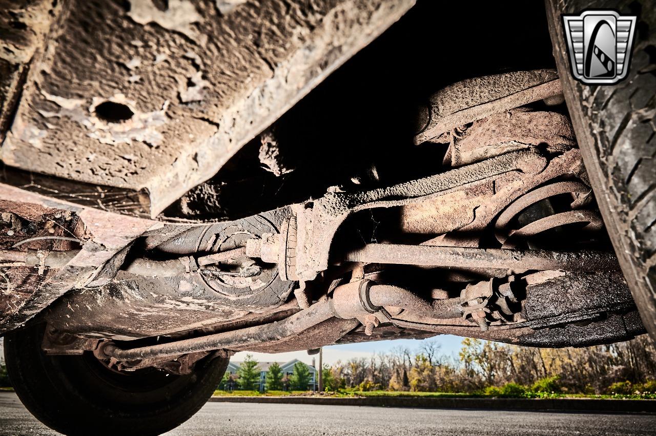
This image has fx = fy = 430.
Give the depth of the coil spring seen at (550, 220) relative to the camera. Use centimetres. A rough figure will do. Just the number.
54
